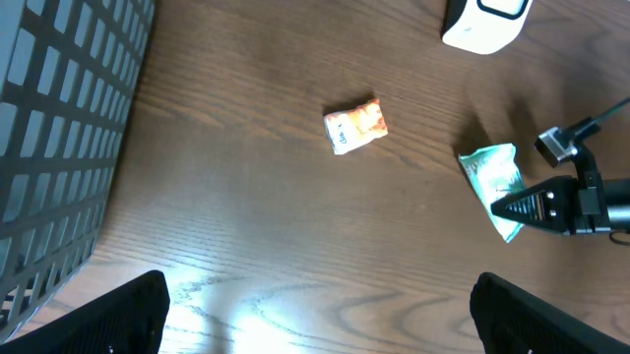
[request] How far forward is the teal packet near [490, 168], measured from the fingertips along where the gripper points? Round it. Reply in plain English.
[reply] The teal packet near [490, 168] is 0.33 m ahead.
[request] teleop check: sideways distance from claw to the teal packet near [490, 168]? Round it. Reply in plain English.
[reply] Maybe 0.24 m right.
